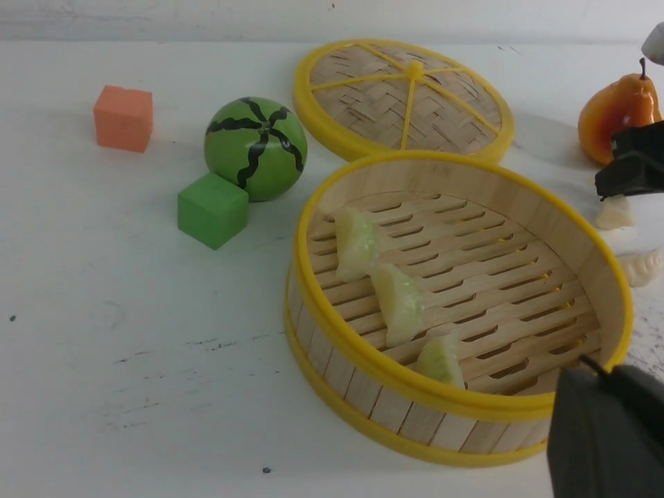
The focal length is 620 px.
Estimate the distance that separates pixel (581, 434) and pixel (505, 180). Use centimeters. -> 39.0
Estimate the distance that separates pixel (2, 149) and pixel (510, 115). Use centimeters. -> 44.7
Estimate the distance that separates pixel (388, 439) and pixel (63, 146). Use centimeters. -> 33.7
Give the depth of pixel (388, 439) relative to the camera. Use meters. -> 0.353
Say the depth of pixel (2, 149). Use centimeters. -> 48.3
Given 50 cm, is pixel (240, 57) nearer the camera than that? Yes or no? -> no
